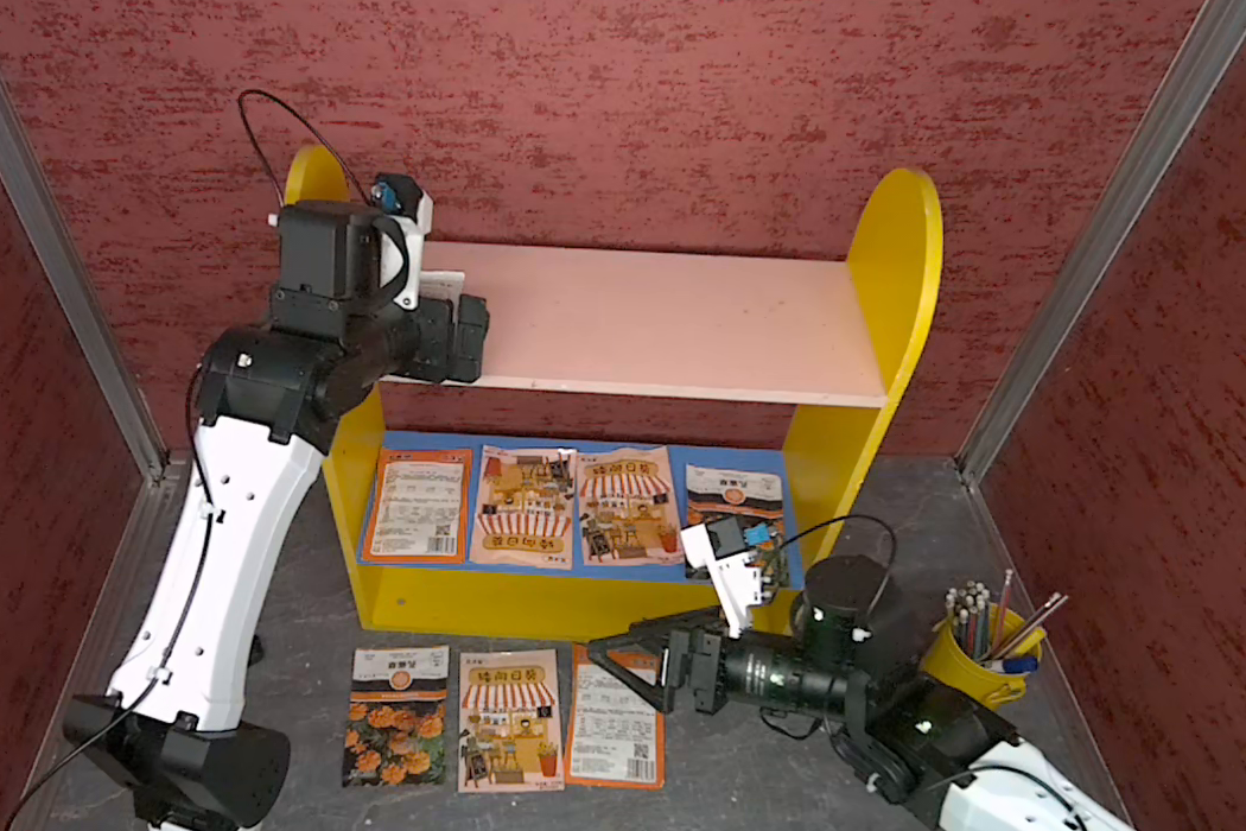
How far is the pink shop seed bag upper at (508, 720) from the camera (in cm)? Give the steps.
Endpoints: (456, 720), (560, 720)
Actual span ≈ 11.8 cm
Span in pixels = 560 - 456 = 104 px
Focal length ≈ 860 px
Depth = focal length · actual span / span in pixels = 860 · 11.8 / 104 = 97.6 cm
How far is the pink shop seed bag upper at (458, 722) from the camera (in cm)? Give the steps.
Endpoints: (456, 792), (461, 651)
Actual span ≈ 16.9 cm
Span in pixels = √((461 - 456)² + (792 - 651)²) = 141 px
Depth = focal length · actual span / span in pixels = 860 · 16.9 / 141 = 103.1 cm
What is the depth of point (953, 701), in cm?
57.3
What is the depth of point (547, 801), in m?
0.913
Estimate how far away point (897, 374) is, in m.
0.701
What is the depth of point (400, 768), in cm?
93.2
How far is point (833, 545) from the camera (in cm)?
87.2
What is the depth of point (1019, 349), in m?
1.118
